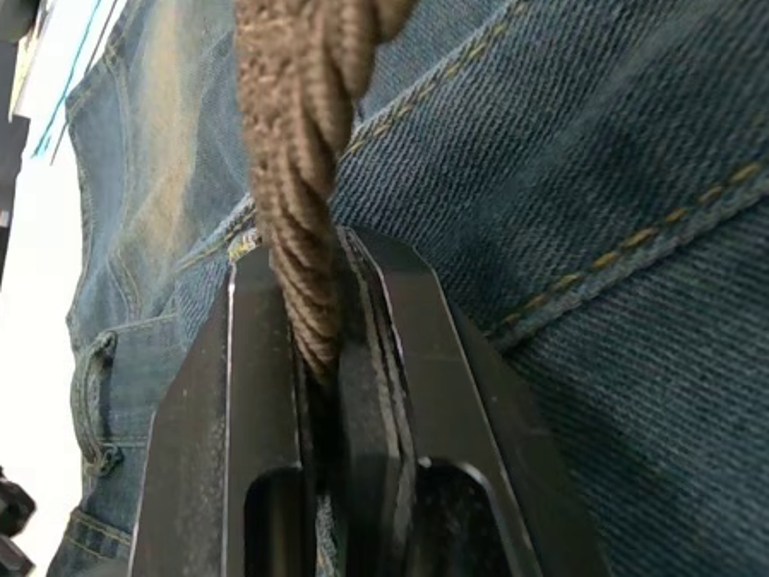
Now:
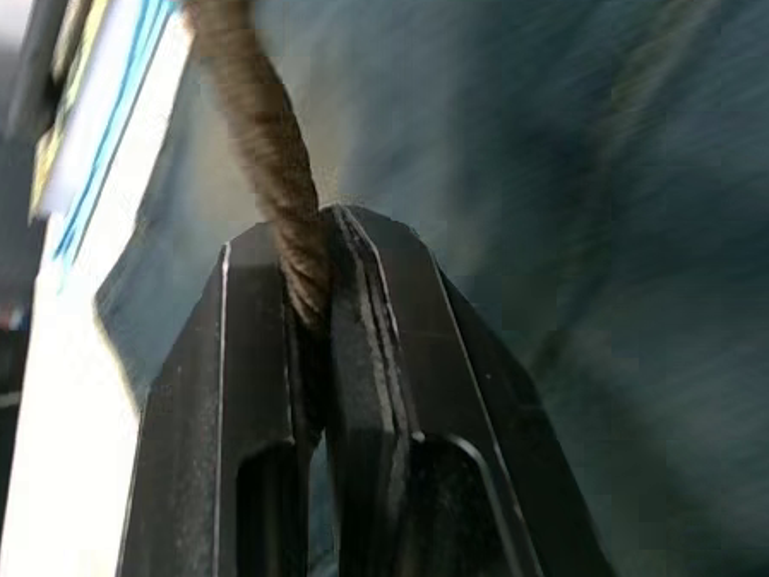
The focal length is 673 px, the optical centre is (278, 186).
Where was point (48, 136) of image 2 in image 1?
[28, 37]
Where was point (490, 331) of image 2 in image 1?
on the gripper
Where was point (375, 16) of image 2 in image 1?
out of view
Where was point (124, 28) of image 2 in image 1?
out of view
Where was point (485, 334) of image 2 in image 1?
on the gripper
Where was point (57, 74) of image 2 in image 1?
out of view
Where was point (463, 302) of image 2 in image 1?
on the gripper
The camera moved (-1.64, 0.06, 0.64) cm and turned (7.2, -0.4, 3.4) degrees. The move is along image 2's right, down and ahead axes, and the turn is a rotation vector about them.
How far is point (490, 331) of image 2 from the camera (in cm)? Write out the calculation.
In image 1: it moves with the camera, so can't triangulate
Depth ≈ 6.7 cm
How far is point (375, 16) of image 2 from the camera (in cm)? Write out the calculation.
In image 1: out of view, so can't triangulate
Depth ≈ 18.3 cm
